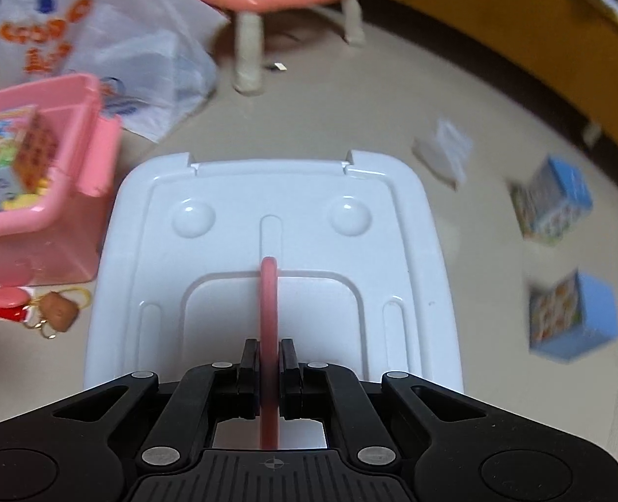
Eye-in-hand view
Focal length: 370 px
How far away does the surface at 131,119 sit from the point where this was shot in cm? 46.2 centimeters
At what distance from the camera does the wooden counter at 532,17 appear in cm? 49.2 centimeters
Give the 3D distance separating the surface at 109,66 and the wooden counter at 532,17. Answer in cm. 73.0 centimeters
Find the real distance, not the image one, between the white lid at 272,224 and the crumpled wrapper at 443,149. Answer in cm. 36.9 centimeters
